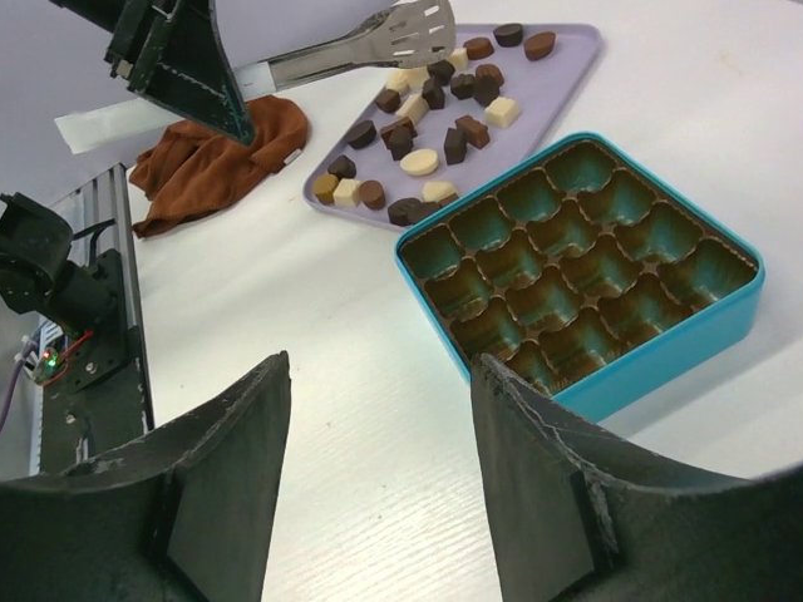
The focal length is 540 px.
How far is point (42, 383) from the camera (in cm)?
56.5
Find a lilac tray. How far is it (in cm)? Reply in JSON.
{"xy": [541, 84], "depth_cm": 55.2}
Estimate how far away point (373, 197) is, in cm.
52.4
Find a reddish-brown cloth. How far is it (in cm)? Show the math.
Location: (201, 169)
Opposite edges: (141, 189), (307, 124)
Size in the image = √((307 - 141)² + (189 - 124)²) = 178 px
Actual size ≈ 22.4 cm
Depth = focal length × actual size / size in the image = 540 × 22.4 / 178 = 68.0 cm
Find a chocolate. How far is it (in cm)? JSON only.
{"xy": [541, 43], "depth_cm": 56.8}
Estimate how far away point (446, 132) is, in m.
0.562
